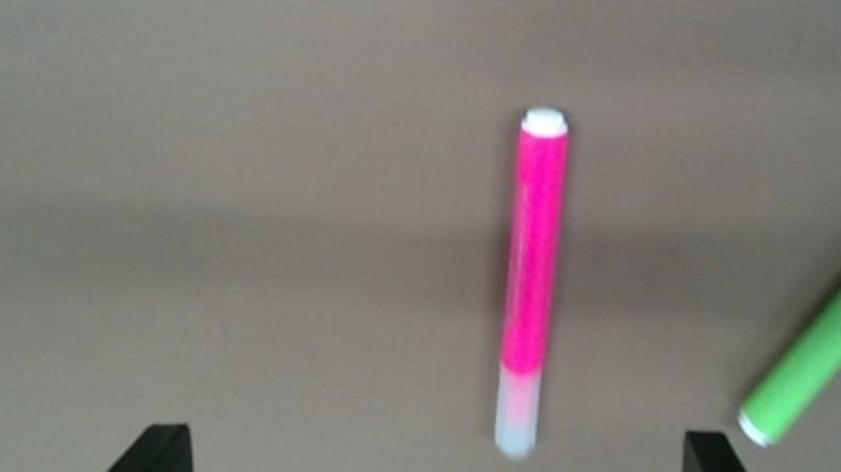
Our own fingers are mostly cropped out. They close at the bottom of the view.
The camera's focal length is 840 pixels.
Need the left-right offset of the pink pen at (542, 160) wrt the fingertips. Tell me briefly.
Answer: 25 millimeters right or so.
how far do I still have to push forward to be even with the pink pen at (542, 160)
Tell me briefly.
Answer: Still 112 millimeters.
